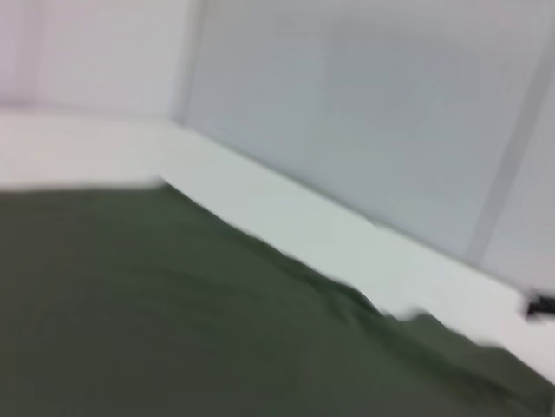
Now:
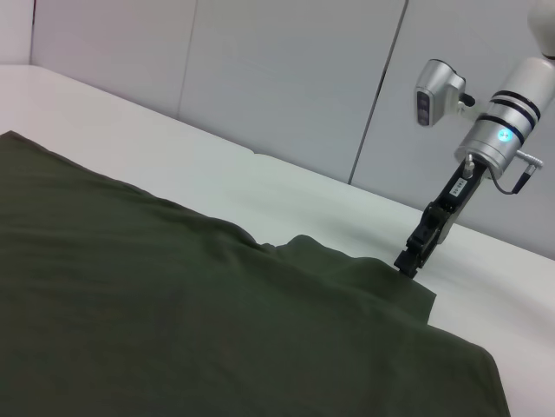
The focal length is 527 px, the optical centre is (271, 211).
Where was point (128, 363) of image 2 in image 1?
[258, 399]
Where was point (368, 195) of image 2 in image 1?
[495, 286]
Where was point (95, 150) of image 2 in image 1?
[235, 209]
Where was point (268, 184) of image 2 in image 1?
[391, 260]
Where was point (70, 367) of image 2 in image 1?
[208, 391]
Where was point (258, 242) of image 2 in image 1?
[381, 313]
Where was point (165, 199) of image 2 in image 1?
[294, 260]
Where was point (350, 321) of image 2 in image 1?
[474, 404]
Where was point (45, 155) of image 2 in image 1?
[194, 208]
